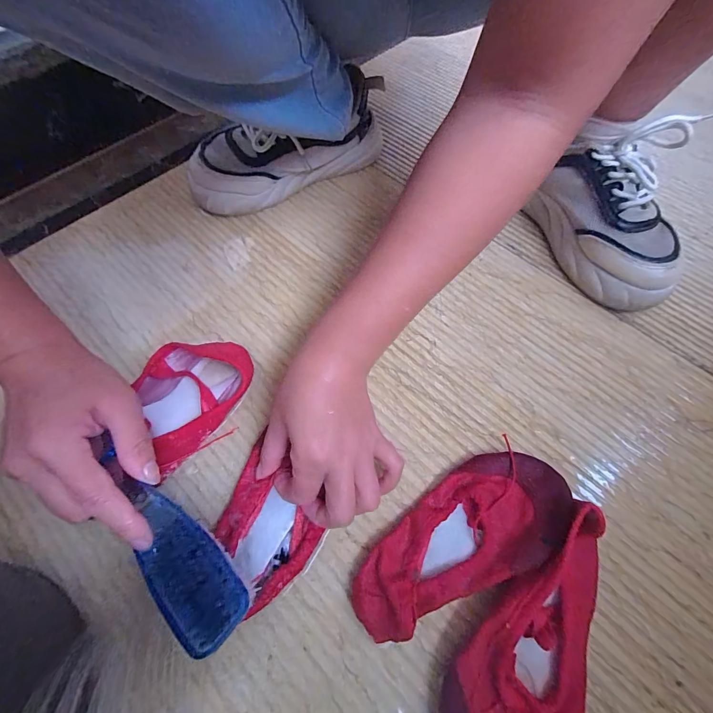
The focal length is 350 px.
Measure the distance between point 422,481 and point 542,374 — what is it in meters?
0.154

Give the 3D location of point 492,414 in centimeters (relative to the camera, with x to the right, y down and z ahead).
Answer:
(12.1, 5.2, 31.1)

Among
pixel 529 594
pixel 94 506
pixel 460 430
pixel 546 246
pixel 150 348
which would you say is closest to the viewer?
pixel 94 506

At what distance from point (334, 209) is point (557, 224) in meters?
0.251

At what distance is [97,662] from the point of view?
0.227 metres

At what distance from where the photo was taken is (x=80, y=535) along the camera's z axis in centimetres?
26.4

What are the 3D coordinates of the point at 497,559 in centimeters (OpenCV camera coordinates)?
(9.8, 14.0, 24.0)

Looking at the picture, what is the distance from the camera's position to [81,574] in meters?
0.253

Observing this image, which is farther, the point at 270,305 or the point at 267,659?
the point at 270,305

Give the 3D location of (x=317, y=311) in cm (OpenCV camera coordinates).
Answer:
(-4.0, -4.6, 35.7)

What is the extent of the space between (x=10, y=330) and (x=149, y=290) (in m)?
0.164

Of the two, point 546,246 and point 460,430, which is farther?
point 546,246

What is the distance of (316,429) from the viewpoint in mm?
230

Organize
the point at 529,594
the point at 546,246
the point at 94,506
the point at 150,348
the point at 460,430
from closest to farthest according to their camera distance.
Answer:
the point at 94,506 < the point at 529,594 < the point at 460,430 < the point at 150,348 < the point at 546,246

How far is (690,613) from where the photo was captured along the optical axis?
0.245m

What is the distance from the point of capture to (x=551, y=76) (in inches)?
6.97

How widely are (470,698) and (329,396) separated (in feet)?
0.664

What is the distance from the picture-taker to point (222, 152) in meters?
0.385

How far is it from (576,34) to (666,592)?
353mm

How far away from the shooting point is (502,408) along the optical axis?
12.35 inches

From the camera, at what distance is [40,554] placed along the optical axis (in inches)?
10.15

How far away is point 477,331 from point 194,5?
0.303 m
